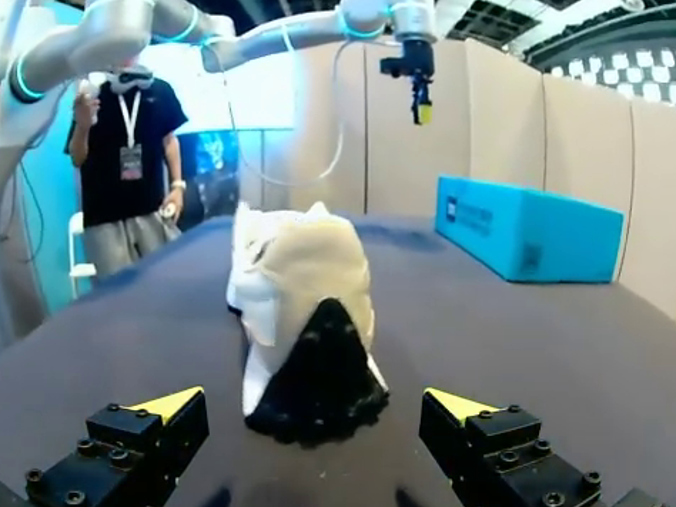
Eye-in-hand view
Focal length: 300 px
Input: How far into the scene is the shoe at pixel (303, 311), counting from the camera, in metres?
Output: That's 0.145 metres.
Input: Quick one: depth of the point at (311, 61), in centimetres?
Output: Around 178.6 centimetres.
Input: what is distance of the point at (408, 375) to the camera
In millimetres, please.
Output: The camera is 210 millimetres from the point at (408, 375).
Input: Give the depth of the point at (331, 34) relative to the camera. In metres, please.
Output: It's about 0.593 metres away.
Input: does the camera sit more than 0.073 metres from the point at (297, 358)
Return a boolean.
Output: true
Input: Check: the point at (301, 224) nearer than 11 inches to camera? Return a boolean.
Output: true
